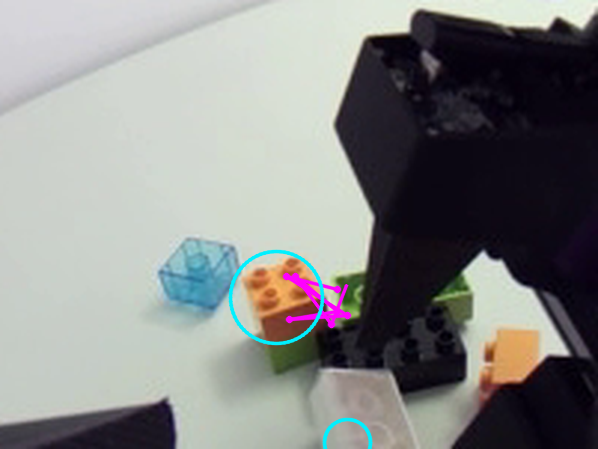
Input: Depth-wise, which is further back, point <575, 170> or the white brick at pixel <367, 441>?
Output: The white brick at pixel <367, 441>
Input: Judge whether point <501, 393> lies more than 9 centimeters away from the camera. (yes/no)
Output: Yes
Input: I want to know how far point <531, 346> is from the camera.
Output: 26.5 centimeters
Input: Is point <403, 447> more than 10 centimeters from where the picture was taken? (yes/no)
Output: Yes
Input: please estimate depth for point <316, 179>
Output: 44.8 centimeters
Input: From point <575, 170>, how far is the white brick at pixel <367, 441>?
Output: 14.6 centimeters
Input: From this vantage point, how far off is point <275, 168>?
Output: 46.7 centimeters
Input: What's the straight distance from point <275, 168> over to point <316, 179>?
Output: 3.5 centimeters
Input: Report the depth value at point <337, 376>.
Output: 26.7 centimeters
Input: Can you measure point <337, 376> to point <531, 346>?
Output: 8.1 centimeters
